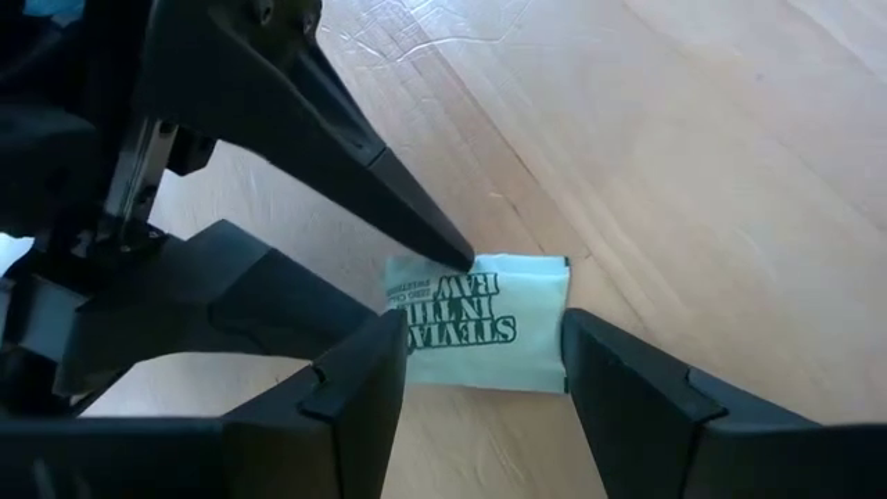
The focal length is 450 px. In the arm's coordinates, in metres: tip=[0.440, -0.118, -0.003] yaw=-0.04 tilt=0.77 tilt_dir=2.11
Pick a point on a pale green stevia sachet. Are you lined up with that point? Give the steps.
Pale green stevia sachet: pixel (477, 322)
Going straight down, the gripper lands at: (489, 331)
Error right in the image ≈ -0.001 m
Error up in the image ≈ 0.002 m
Image right, in the arm's axes = (cos(yaw), sin(yaw)) = (cos(-0.04), sin(-0.04)) = (0.999, -0.040)
Image up, in the arm's axes = (-sin(yaw), cos(yaw)) = (0.040, 0.999)
Move = error right * image right + error up * image up = -0.001 * (0.999, -0.040) + 0.002 * (0.040, 0.999) = (-0.001, 0.002) m
Goal = tip + move = (0.440, -0.118) + (-0.001, 0.002) = (0.439, -0.116) m
Distance to move = sqrt((-0.001)^2 + 0.002^2) = 0.002 m
Lined up (within 0.02 m)? 0.002 < 0.02, so yes
